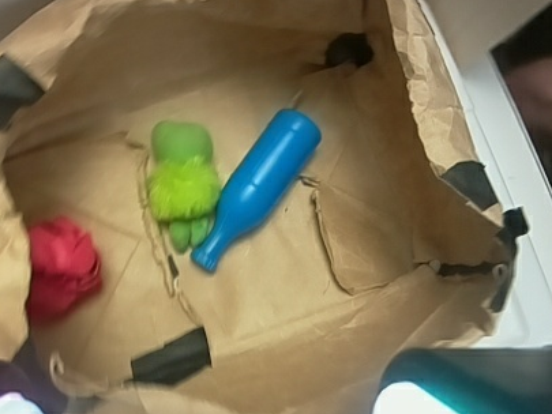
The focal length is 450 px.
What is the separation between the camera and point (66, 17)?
18.7 cm

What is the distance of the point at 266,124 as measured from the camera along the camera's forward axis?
306 mm

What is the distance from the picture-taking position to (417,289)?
0.907ft

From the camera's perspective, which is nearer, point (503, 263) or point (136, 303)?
point (503, 263)

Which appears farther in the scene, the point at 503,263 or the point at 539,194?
the point at 539,194

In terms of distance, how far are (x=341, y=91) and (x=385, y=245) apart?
0.106 m

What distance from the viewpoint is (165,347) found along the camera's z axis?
0.848 feet

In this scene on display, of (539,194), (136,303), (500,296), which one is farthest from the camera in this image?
(539,194)

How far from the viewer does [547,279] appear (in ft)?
1.095

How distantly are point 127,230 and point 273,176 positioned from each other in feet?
0.314

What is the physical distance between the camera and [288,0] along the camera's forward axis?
233 mm

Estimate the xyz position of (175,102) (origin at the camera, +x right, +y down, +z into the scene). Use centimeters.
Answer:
(-6.5, -6.9, 29.4)

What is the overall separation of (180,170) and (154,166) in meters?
0.018

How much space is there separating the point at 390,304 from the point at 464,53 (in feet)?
0.618

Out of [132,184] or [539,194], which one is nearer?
[132,184]

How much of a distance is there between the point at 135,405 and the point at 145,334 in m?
0.119

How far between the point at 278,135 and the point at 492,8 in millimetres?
159

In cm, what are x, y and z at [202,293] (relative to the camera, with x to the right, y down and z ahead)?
(-4.4, 5.3, 27.3)

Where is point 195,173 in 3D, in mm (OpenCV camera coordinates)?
(-46, -20, 259)

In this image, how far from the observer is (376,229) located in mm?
305

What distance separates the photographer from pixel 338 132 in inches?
12.36

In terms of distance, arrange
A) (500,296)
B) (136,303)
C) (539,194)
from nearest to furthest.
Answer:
(500,296) < (136,303) < (539,194)

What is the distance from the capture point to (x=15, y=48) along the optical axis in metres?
0.176
